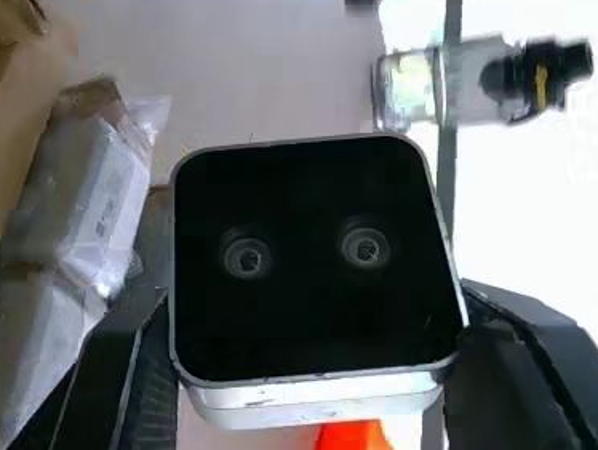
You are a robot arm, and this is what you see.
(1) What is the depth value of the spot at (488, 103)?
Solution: 26.1 in
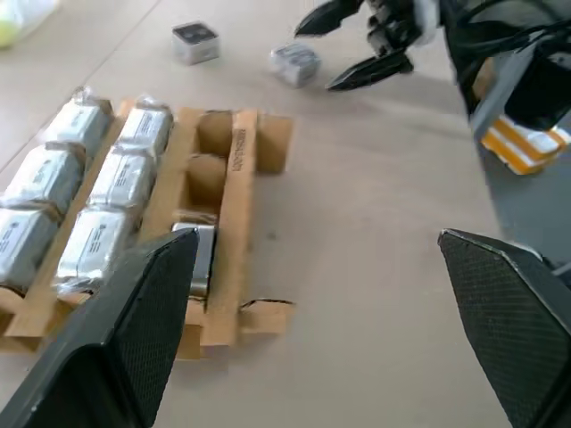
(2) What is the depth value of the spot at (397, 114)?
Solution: 13.8 in
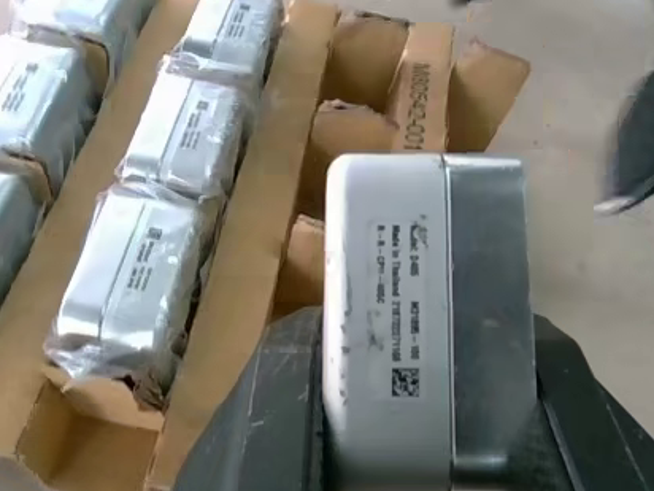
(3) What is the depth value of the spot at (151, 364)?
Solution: 5.5 in
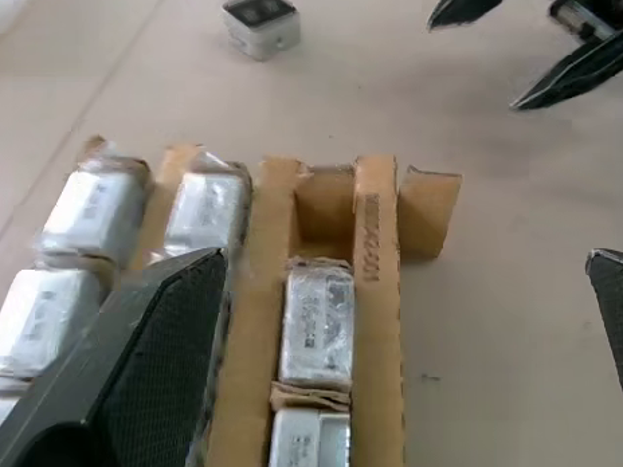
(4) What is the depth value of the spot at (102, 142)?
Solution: 9.5 in
